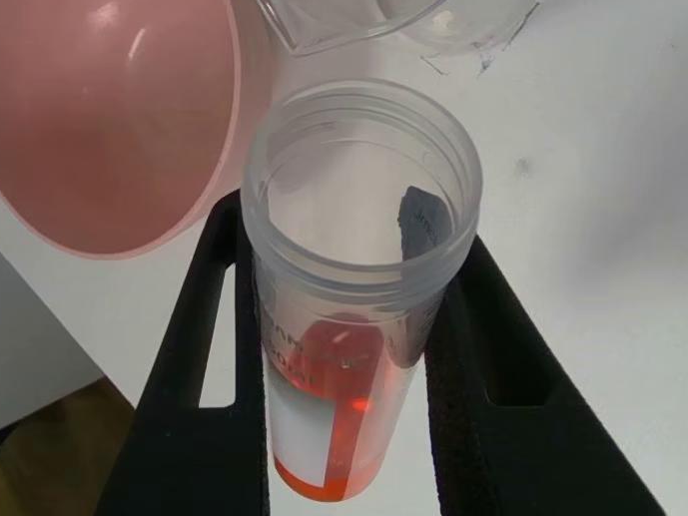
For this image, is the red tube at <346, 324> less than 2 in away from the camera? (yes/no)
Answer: no
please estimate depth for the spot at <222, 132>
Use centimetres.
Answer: About 31 cm from the camera.
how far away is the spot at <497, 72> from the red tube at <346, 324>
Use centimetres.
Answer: approx 20 cm
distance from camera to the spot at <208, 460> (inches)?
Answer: About 3 in.
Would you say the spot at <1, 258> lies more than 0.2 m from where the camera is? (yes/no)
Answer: yes
